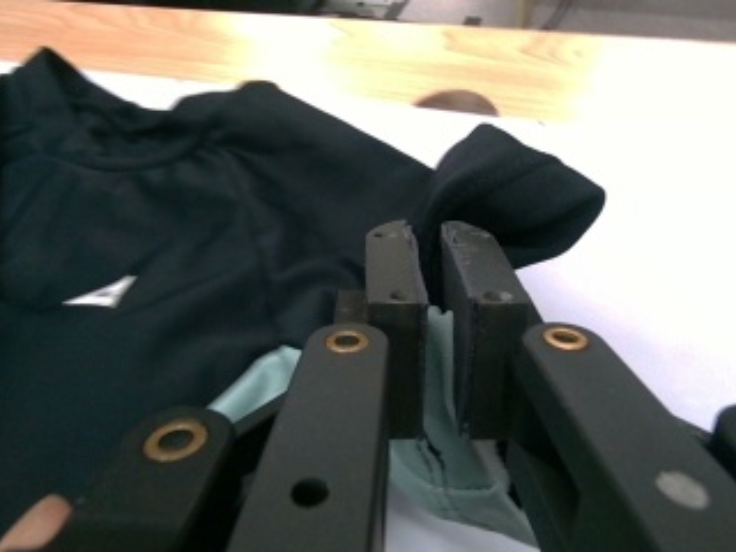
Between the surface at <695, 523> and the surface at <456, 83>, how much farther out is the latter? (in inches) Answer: 9.3 inches
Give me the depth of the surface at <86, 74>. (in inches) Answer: 12.2 inches
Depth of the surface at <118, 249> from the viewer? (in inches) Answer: 8.0 inches
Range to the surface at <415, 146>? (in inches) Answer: 9.1 inches
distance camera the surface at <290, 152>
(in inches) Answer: 8.5 inches
